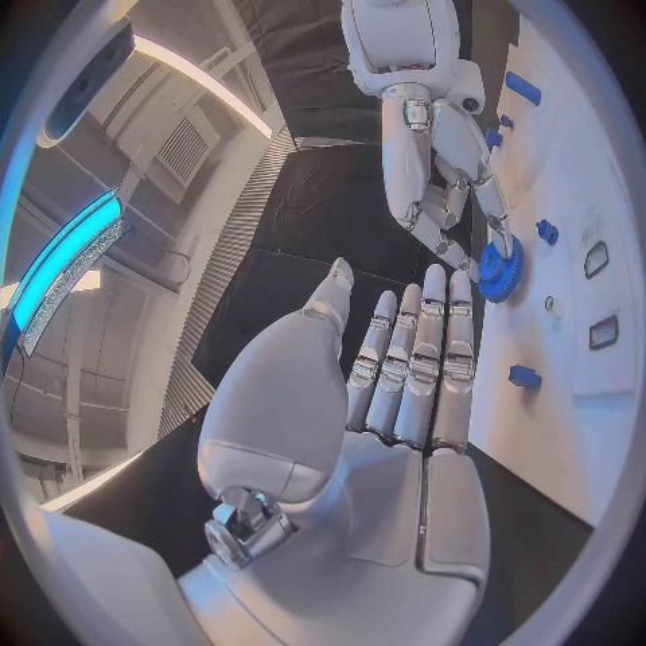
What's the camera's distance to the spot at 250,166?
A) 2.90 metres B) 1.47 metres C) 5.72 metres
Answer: B)
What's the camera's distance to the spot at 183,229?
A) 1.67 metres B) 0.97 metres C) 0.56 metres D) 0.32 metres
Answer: A)
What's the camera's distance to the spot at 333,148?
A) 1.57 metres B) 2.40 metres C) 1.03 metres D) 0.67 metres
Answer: C)
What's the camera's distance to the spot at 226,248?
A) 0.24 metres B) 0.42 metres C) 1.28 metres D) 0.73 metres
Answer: C)
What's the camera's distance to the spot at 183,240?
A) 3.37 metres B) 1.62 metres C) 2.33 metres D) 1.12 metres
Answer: B)
